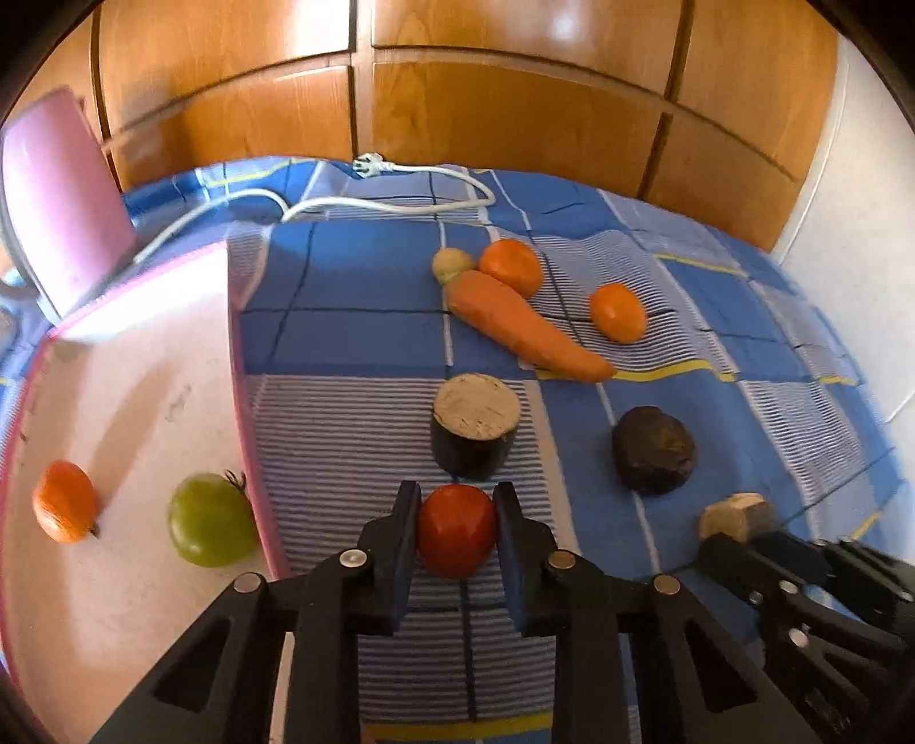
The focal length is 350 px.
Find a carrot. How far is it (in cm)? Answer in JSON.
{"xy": [524, 329], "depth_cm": 17.2}
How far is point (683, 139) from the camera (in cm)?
30.7
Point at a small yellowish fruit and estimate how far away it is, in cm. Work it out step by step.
Pixel: (451, 264)
Edge pixels: (432, 271), (468, 253)
Size in pixels = √((468 − 432)² + (271 − 253)²) = 40 px
Physical size ≈ 2.5 cm
Distance from the camera = focal length × physical size ÷ size in pixels = 350 × 2.5 ÷ 40 = 21.9 cm
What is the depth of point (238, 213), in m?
0.26
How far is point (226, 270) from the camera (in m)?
0.16
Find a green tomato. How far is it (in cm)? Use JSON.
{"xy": [211, 526], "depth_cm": 8.6}
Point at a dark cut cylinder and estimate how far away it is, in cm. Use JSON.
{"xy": [474, 427], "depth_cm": 12.3}
